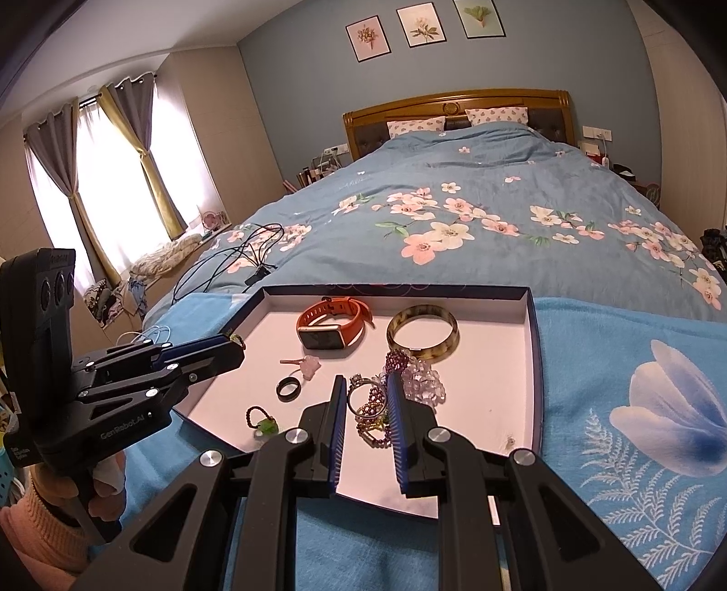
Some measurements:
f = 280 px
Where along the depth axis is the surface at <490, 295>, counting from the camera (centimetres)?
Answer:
Somewhere near 22.6 centimetres.
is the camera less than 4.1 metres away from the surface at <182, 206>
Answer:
Yes.
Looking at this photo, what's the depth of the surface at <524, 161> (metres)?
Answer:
About 1.160 metres from the camera.
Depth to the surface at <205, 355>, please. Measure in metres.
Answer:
Roughly 0.149 metres.
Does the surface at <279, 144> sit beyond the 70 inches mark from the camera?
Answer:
Yes.
